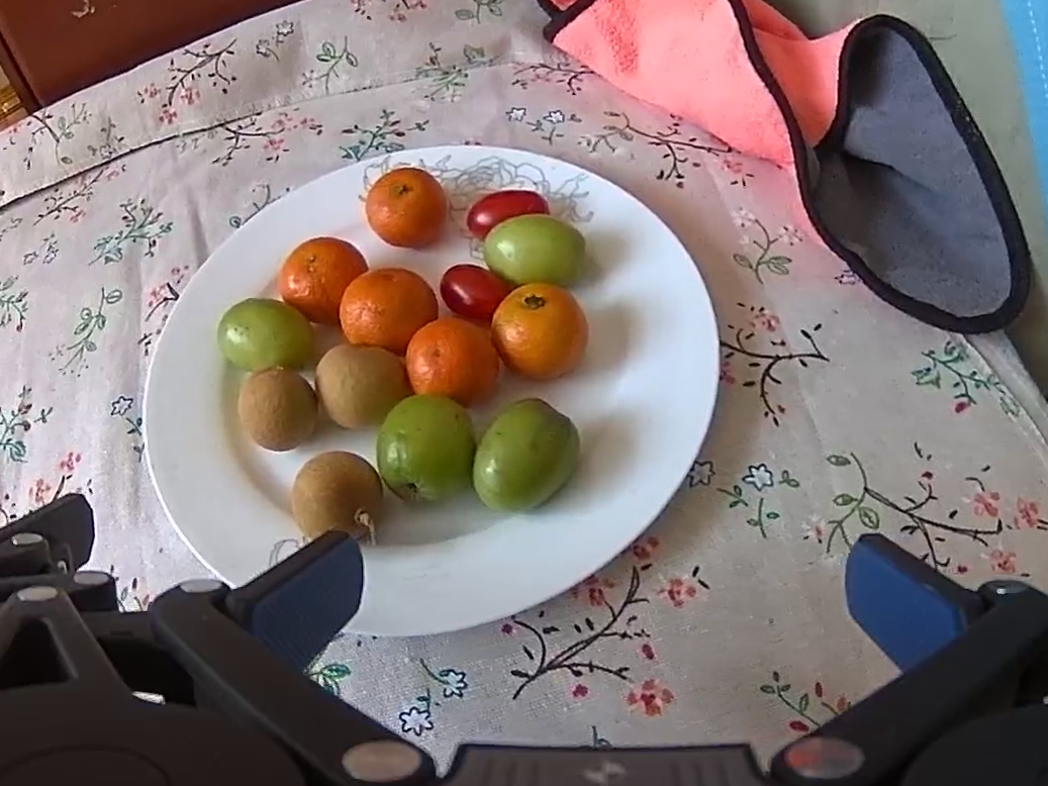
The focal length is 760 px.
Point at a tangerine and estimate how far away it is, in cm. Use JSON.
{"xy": [542, 333], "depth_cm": 24.4}
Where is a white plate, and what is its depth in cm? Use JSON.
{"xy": [452, 566], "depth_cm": 21.5}
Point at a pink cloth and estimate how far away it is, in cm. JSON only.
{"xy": [665, 36], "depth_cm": 35.9}
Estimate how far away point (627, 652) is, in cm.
21.0
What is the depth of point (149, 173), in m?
0.349
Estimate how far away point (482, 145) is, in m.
0.344
